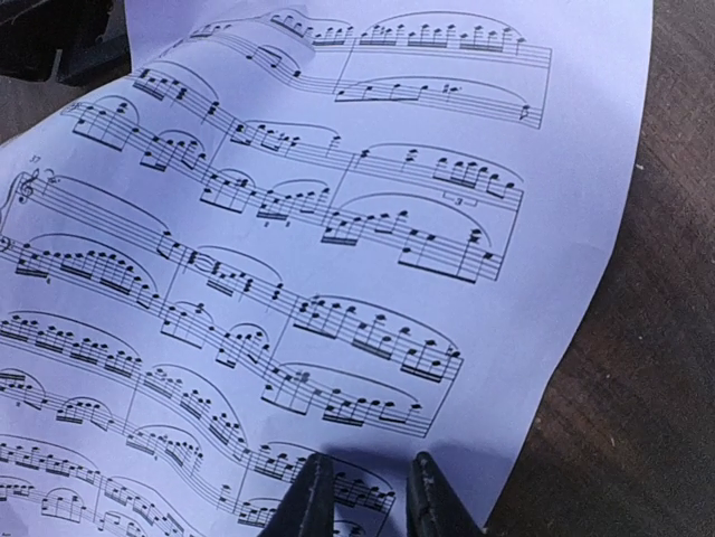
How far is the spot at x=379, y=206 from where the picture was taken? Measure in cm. 10.6 cm
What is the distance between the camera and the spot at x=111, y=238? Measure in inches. 4.1 in
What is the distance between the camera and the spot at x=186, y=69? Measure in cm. 11.7 cm
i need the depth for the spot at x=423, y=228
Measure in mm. 102 mm
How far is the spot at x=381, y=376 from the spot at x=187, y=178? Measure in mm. 88 mm
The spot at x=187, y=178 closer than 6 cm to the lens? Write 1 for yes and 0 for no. 0
